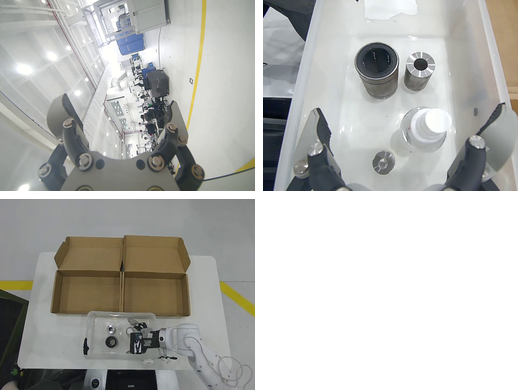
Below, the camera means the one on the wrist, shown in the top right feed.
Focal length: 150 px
Q: Which one is closer to the lens, the white paper label at (389,1) or the small metal disc at (383,163), in this image? Reply in plain English.
A: That's the small metal disc.
Q: how far the grey metal cylinder at (420,70) from the bin at (487,32)
Reply in plain English.
A: The distance is about 9cm.
Q: What's the camera depth reading for the bin at (487,32)? Reply in plain English.
A: 15cm or so.
